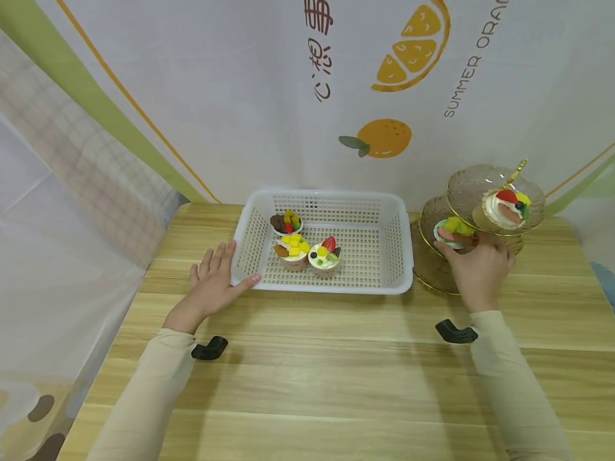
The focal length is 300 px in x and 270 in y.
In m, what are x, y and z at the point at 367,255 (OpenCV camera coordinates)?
(0.139, 0.064, 0.688)

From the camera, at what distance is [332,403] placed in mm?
520

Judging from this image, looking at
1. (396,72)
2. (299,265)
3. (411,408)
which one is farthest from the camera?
(299,265)

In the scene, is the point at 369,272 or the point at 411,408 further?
the point at 369,272

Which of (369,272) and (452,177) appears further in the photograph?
(369,272)

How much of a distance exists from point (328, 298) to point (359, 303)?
6.8 cm

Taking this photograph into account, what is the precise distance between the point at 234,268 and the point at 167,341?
0.593 feet

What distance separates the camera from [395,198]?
25.87 inches

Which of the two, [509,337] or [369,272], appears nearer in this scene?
[509,337]

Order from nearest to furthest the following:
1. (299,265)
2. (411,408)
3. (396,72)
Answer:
(396,72), (411,408), (299,265)

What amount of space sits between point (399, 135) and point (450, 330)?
0.364 metres

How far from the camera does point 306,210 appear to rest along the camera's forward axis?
0.716m

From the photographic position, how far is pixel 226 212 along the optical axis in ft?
2.613

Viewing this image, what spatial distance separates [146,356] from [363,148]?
0.494 metres

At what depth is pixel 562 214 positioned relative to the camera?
679mm

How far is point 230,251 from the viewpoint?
23.14 inches

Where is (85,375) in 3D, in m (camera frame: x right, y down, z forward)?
(-0.380, 0.279, 0.565)

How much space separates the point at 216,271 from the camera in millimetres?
559

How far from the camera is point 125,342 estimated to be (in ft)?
2.017

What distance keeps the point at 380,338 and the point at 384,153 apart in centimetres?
39.8

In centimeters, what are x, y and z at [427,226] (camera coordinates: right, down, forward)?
(24.2, -0.9, 58.6)

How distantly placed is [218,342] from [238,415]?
15.1 cm

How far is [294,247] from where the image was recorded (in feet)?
2.050
